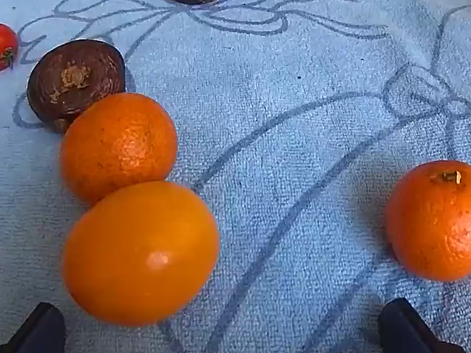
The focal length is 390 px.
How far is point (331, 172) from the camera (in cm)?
13.8
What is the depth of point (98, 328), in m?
0.107
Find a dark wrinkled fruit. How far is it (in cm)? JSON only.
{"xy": [84, 71], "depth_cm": 14.1}
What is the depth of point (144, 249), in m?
0.091
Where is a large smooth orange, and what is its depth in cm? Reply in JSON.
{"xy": [139, 255], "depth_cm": 9.0}
